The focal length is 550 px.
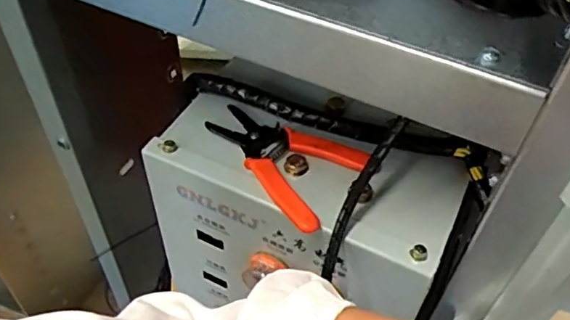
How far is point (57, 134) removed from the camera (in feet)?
1.912

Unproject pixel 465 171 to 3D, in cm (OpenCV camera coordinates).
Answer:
(15.9, 1.0, 48.4)

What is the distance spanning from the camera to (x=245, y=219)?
0.477 meters

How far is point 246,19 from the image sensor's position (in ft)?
1.162

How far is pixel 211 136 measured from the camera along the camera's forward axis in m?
0.488

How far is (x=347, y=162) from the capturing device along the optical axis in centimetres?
47.8

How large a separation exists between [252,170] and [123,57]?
0.572 ft

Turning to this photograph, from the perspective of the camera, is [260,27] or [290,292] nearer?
[290,292]

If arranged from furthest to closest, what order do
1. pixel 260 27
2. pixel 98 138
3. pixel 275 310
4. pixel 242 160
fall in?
pixel 98 138 → pixel 242 160 → pixel 260 27 → pixel 275 310

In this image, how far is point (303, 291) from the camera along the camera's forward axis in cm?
29.0

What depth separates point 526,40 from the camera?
1.075 ft

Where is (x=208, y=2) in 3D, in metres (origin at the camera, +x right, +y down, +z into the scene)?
(-0.050, -0.103, 0.358)

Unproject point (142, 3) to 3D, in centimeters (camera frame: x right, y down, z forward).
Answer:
(-9.9, -10.9, 38.0)

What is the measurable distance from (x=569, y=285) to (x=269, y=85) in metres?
0.291

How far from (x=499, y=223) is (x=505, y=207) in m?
0.018

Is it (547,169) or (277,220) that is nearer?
(547,169)

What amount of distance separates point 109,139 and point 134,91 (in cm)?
13.2

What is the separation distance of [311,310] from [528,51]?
0.193m

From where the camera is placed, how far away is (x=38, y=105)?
567 mm

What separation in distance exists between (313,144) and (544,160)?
197mm

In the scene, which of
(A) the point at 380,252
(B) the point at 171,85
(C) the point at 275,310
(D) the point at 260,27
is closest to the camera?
(C) the point at 275,310

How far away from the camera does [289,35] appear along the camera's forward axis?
348 mm

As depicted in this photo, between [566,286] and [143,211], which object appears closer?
[566,286]
